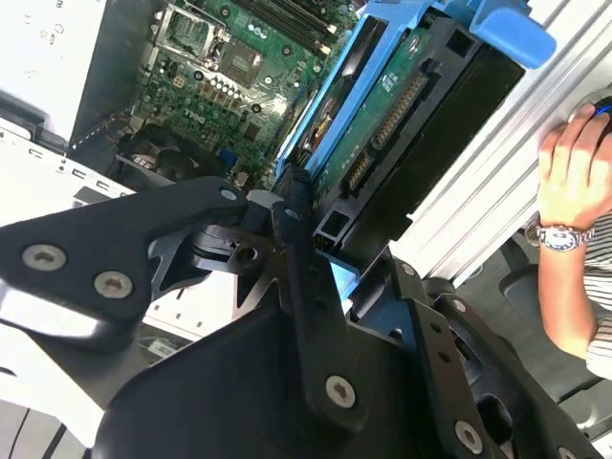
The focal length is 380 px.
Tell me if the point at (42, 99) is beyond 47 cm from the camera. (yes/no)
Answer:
no
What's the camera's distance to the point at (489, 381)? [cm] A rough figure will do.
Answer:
Maybe 10 cm.
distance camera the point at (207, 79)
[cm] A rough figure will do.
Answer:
Close to 44 cm.
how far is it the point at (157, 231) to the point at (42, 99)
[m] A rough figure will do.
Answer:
About 0.31 m apart.
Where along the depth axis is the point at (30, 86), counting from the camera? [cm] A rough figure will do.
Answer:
The point at (30, 86) sits about 31 cm away.
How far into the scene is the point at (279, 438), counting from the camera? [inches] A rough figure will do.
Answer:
Its depth is about 2 in.
